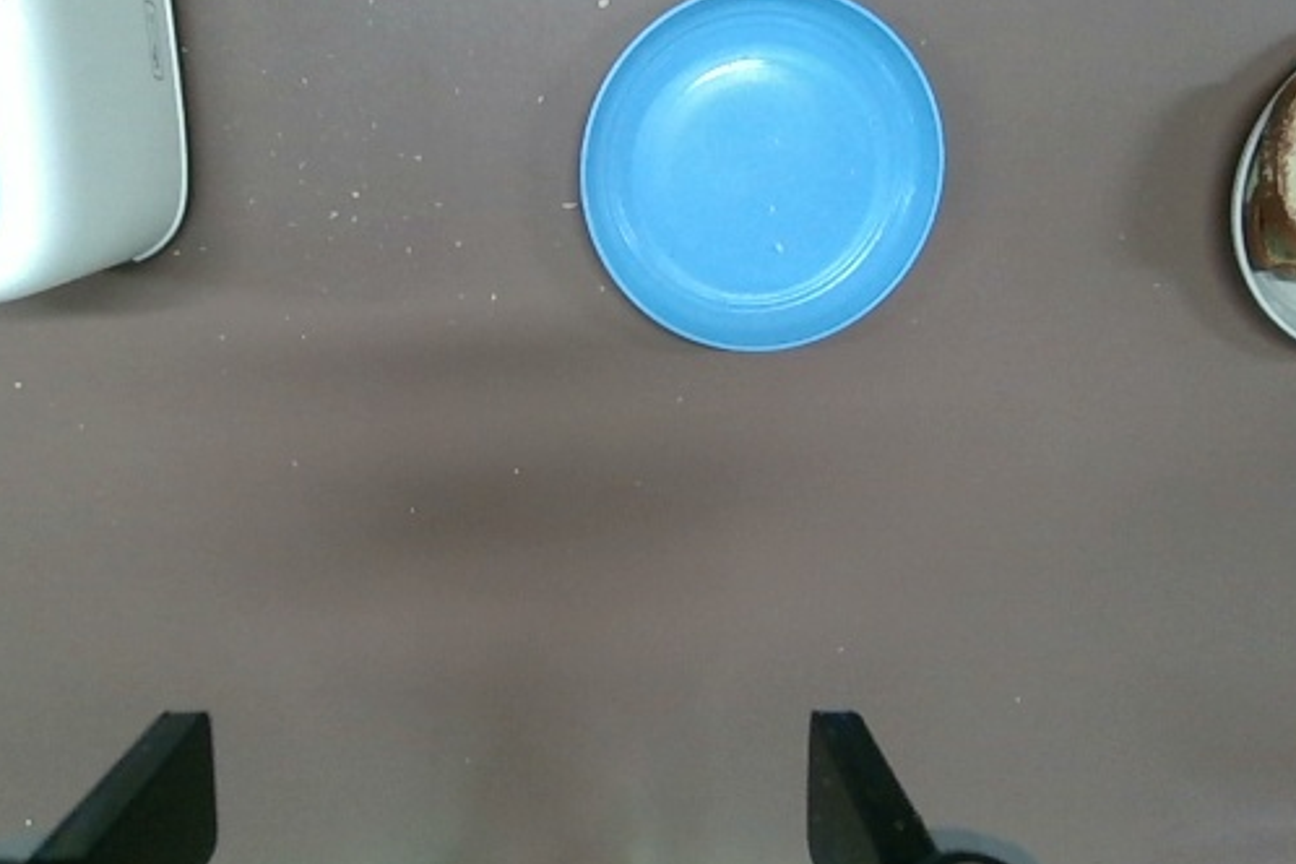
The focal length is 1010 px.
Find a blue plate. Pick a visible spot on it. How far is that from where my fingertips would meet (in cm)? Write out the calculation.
Where the fingertips would meet: pixel (515, 733), depth ~ 16.4 cm
Blue plate: pixel (763, 152), depth ~ 56.1 cm
Forward = object depth - fingertip depth = 56.1 - 16.4 = 39.7 cm
Right of the fingertips ~ 11.3 cm
Down from the fingertips ~ -17.4 cm
Distance = sqrt(forward**2 + right**2 + down**2) = sqrt(39.7**2 + 11.3**2 + (-17.4)**2) = 44.8 cm
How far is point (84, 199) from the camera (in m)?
0.430
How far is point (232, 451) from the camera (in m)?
0.600
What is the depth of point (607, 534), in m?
0.621
